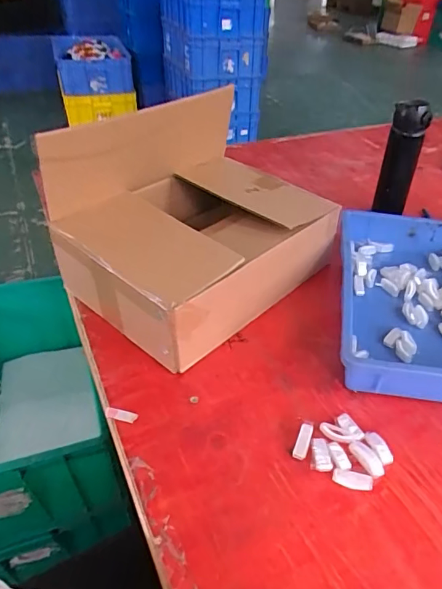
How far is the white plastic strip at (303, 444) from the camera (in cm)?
49.8
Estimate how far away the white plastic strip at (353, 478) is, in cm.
46.8
